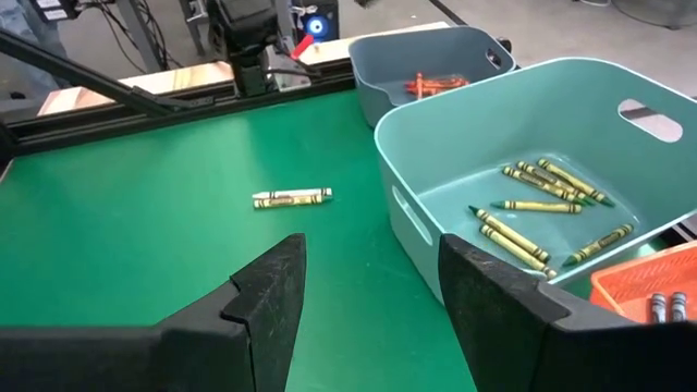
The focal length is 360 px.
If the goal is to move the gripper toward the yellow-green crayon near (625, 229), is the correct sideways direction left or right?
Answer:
right
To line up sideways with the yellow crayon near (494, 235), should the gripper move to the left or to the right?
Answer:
right
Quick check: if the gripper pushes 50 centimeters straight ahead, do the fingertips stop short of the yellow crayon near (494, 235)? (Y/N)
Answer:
N
